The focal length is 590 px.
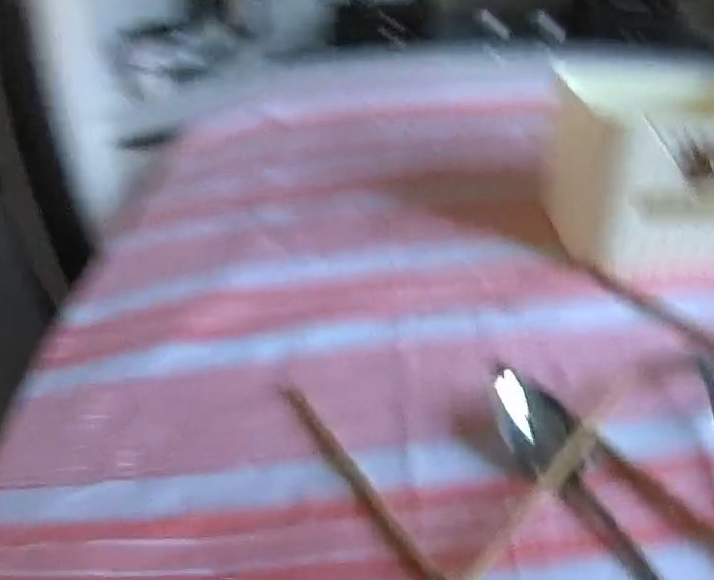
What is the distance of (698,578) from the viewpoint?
207mm

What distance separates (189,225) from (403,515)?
385 millimetres

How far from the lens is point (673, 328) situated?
1.141ft

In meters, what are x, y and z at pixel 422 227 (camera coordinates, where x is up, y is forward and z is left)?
(0.051, 0.485, -0.052)

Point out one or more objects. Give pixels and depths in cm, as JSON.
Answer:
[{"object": "large spoon", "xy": [531, 421], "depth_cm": 28.1}]

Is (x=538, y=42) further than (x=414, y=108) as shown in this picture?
Yes

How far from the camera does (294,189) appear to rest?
58.4cm

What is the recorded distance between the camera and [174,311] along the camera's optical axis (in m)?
0.44

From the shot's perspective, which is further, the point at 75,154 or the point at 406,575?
the point at 75,154

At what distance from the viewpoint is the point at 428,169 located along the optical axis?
58.1 centimetres

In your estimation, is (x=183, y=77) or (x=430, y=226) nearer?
(x=430, y=226)

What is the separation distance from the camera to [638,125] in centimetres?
33.6

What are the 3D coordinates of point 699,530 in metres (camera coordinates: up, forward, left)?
(-0.110, 0.226, -0.158)

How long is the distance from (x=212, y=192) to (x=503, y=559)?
493 millimetres

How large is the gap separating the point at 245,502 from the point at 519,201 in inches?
13.72

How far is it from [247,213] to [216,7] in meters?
0.75

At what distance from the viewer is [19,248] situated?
0.88 meters

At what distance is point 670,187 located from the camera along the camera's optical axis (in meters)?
0.36
